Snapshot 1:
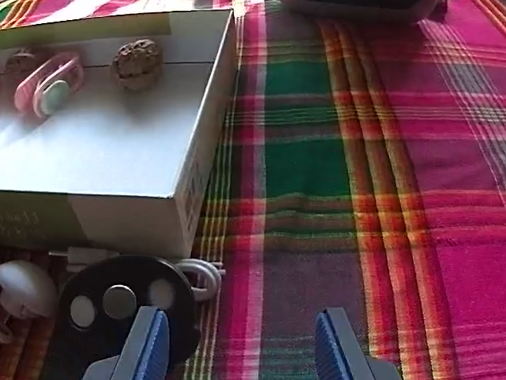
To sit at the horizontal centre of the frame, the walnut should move right.
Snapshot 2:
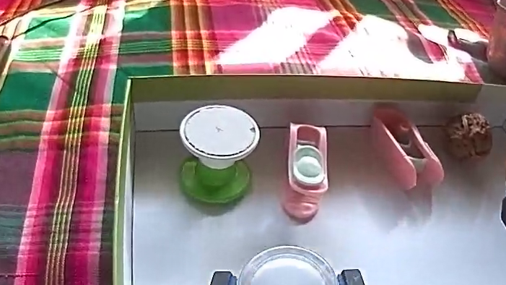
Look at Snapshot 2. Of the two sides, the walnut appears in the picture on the right.
